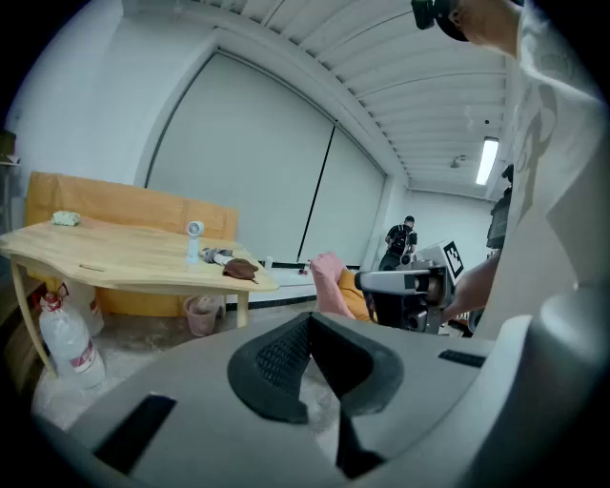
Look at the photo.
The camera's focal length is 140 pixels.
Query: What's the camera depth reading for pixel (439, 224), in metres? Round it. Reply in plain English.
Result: The camera's distance to pixel (439, 224) comes out to 2.8 metres.
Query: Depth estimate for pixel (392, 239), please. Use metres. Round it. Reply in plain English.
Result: The z-distance from the camera to pixel (392, 239) is 2.3 metres.
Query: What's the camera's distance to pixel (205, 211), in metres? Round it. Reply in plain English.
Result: The z-distance from the camera to pixel (205, 211) is 0.9 metres.
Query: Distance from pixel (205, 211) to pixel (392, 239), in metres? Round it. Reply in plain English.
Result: The straight-line distance between pixel (392, 239) and pixel (205, 211) is 2.7 metres.
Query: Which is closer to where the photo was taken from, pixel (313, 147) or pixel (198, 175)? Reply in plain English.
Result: Depth-wise, of pixel (313, 147) and pixel (198, 175), the nearer is pixel (198, 175).
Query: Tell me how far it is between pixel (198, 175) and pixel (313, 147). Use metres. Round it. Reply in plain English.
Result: The distance from pixel (198, 175) to pixel (313, 147) is 1.3 metres.
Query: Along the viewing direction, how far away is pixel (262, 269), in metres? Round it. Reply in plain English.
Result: Pixel (262, 269) sits 0.7 metres from the camera.
